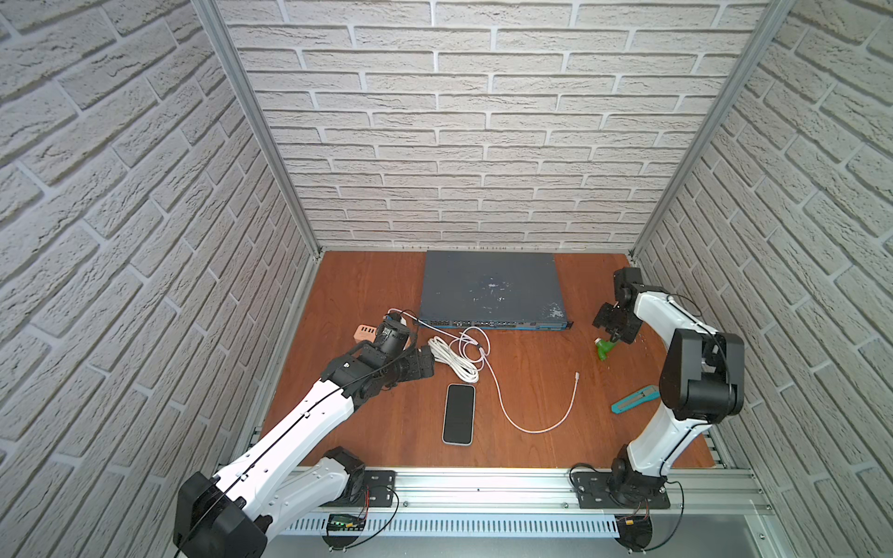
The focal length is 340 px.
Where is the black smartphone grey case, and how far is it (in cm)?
(458, 427), 83.6 cm
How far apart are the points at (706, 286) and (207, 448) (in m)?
1.296
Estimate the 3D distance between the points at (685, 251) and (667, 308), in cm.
50.6
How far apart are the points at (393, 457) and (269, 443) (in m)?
0.419
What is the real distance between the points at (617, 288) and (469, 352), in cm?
42.9
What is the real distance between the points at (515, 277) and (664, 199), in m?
0.530
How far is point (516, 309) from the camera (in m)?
1.020
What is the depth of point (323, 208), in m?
1.134
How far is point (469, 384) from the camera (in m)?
0.894
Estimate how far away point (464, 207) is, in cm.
112.2
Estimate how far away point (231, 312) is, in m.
0.812
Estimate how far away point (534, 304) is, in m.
1.032
